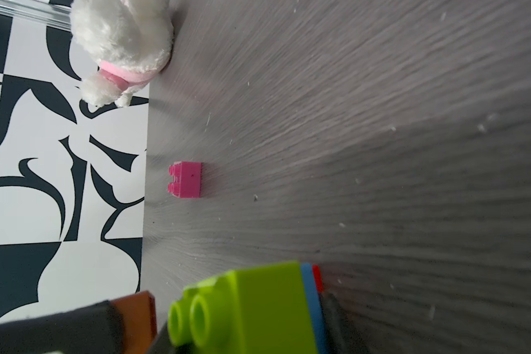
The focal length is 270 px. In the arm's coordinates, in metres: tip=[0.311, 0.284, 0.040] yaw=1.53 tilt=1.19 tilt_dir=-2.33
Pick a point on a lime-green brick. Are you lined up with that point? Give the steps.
Lime-green brick: pixel (241, 318)
Spot straight below the gripper: (327, 295)
Error right in the picture ≈ 0.027 m (measured in the arm's xy plane; from this camera angle, the point appears left of the landing spot)
Error up in the picture ≈ 0.008 m (measured in the arm's xy plane; from this camera angle, the point appears below the landing spot)
Picture right, in the arm's axes = (cos(yaw), sin(yaw)) = (cos(1.53), sin(1.53)) = (0.041, 0.999)
Picture up, in the arm's axes = (-sin(yaw), cos(yaw)) = (-0.999, 0.041)
Move = error right × picture right + error up × picture up = 0.027 × (0.041, 0.999) + 0.008 × (-0.999, 0.041) = (-0.007, 0.027) m
New position = tip + move = (0.311, 0.284) + (-0.007, 0.027) = (0.304, 0.311) m
Length of the move = √((-0.007)² + 0.027²) = 0.028 m
Lined up (within 0.02 m)? 0.028 ≥ 0.02, so no
